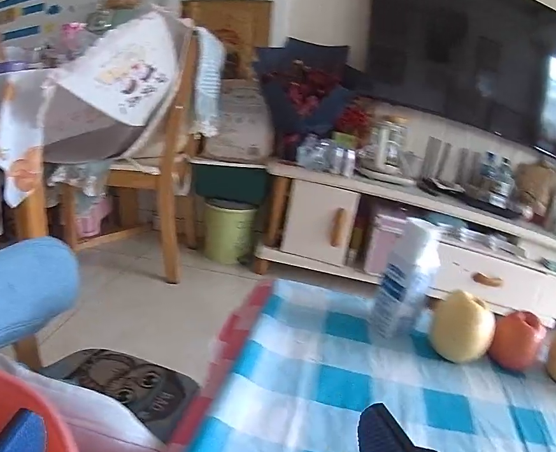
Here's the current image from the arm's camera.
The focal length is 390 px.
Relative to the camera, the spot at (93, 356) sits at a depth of 0.6 meters.
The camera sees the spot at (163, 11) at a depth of 1.0 meters.
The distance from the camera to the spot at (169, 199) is 1.3 meters.
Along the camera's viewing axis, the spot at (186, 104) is 1.2 meters out.
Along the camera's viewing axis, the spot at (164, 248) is 1.4 meters out.
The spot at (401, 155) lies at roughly 1.5 meters from the camera.
